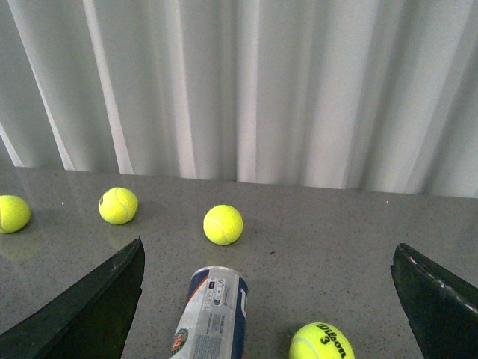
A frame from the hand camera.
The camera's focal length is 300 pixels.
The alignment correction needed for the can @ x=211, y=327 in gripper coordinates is 4 cm to the left and 21 cm down.
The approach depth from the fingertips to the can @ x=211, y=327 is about 12 cm.
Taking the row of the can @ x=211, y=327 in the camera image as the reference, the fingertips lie above it.
